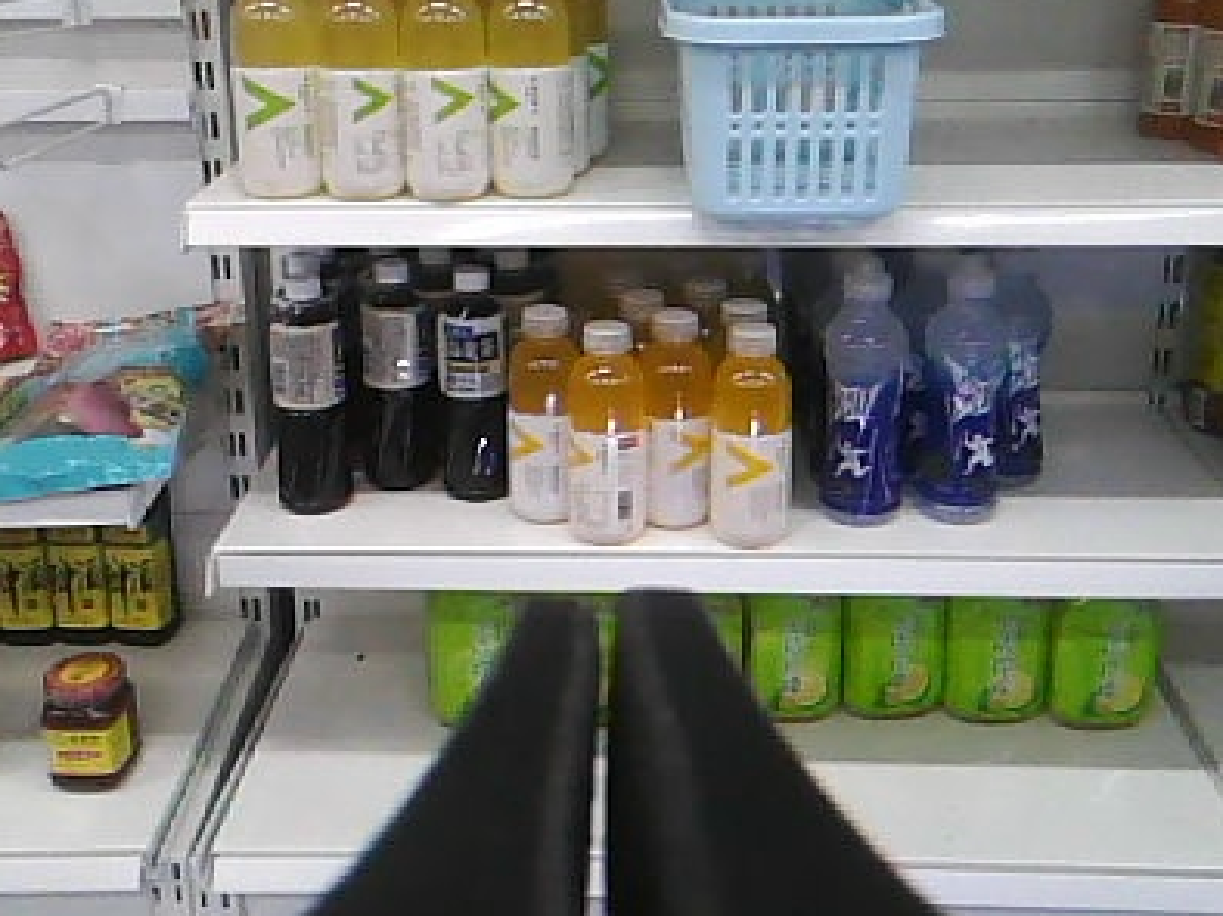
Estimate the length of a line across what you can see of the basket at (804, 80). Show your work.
Actual size ~ 16.7 cm
Opposite edges: (679, 84), (918, 78)
Size in pixels = sqrt((918 - 679)**2 + (84 - 78)**2) = 239 px
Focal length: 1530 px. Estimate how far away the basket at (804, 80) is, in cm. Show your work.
Distance = focal length * actual size / size in pixels = 1530 * 16.7 / 239 = 106.9 cm
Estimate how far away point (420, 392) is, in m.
1.361
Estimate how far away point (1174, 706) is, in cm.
149.8
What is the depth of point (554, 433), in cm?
127.6
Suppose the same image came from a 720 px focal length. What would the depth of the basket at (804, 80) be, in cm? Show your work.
Distance = focal length * actual size / size in pixels = 720 * 16.7 / 239 = 50.3 cm
